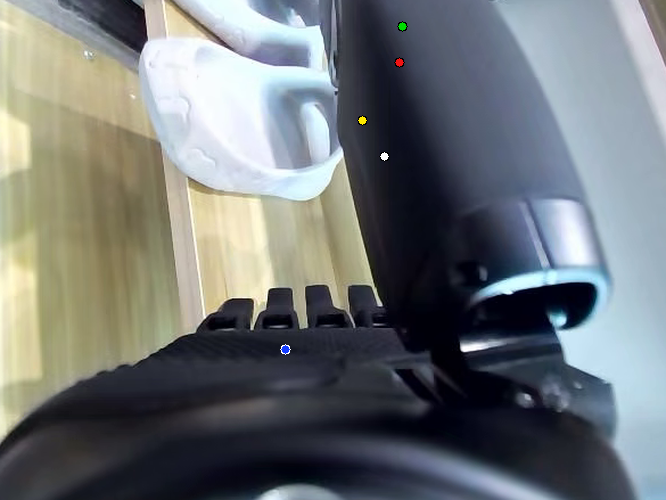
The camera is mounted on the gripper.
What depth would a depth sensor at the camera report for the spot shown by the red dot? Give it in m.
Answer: 0.059 meters
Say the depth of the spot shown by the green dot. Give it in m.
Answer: 0.060 meters
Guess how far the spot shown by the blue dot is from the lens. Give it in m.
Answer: 0.060 meters
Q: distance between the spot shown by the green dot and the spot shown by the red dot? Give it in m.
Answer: 0.007 meters
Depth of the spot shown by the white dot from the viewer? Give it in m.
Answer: 0.061 meters
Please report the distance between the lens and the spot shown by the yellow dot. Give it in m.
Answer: 0.064 meters
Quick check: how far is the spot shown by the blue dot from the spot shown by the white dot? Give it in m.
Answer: 0.038 meters
